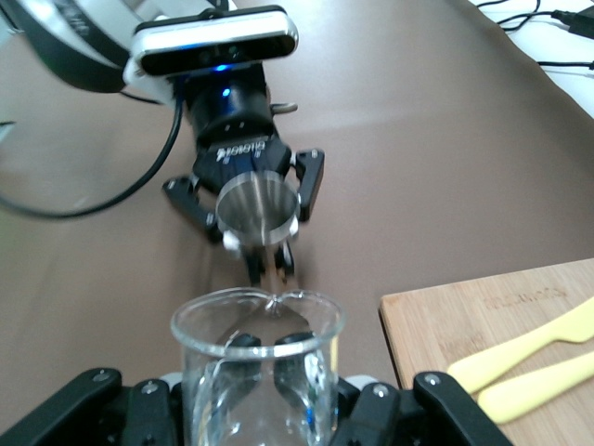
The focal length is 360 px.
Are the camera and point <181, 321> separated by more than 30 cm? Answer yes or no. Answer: No.
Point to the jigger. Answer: <259, 209>
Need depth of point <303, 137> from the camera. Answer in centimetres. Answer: Point <303, 137> sits 52.2 cm from the camera.
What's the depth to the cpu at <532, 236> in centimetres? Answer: I can't tell, because I don't see any cpu.
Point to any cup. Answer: <259, 358>
